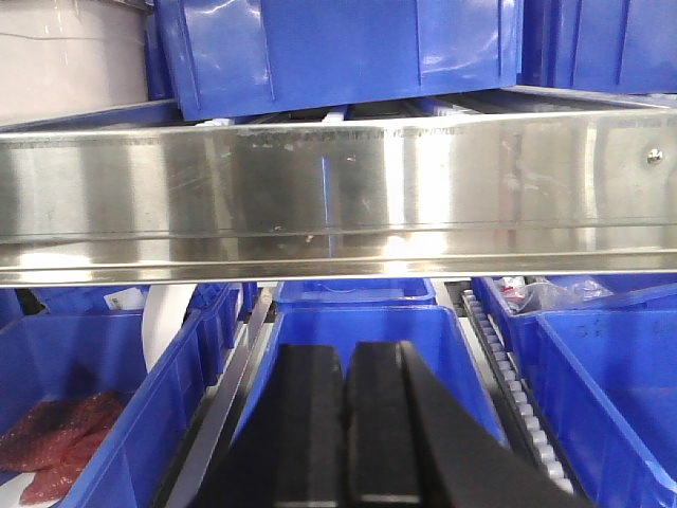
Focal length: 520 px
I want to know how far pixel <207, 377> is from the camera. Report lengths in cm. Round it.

91 centimetres.

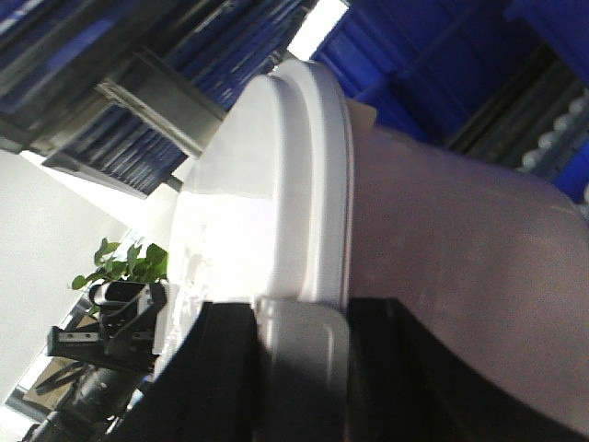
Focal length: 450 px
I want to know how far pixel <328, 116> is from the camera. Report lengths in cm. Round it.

13 centimetres.

